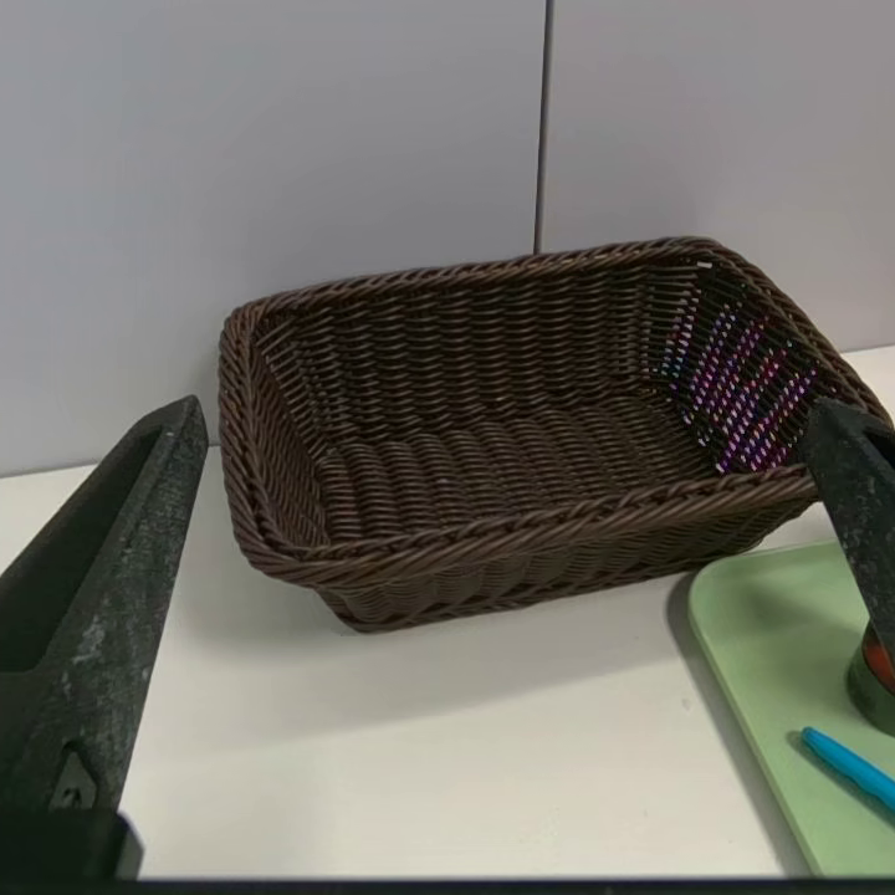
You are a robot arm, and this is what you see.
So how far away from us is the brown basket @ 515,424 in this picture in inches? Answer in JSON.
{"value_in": 20}
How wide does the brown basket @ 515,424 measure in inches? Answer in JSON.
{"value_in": 7}
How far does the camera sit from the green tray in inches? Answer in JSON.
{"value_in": 16}
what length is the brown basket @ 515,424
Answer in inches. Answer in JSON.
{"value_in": 12}
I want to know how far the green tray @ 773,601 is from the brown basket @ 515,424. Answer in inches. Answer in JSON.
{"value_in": 7}
